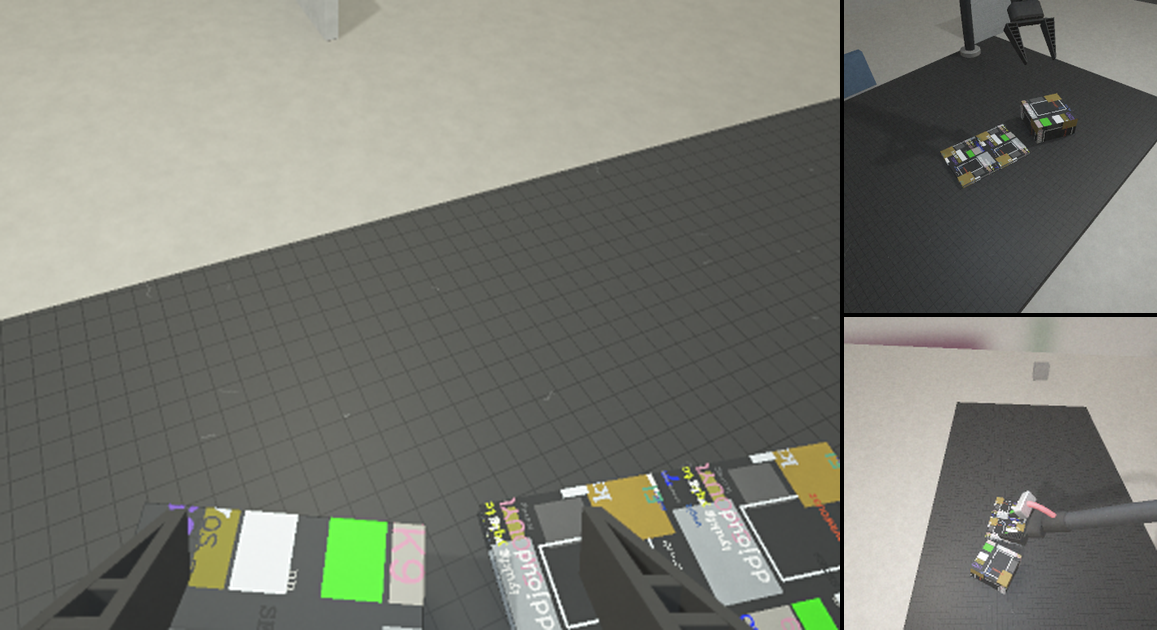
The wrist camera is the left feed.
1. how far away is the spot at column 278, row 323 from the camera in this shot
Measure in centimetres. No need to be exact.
41 centimetres
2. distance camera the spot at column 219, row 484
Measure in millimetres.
344 millimetres
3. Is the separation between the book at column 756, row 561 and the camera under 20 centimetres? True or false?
false
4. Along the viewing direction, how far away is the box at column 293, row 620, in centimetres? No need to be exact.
25 centimetres
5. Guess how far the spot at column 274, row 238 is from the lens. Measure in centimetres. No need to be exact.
159 centimetres
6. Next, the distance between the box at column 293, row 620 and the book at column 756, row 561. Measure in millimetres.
230 millimetres
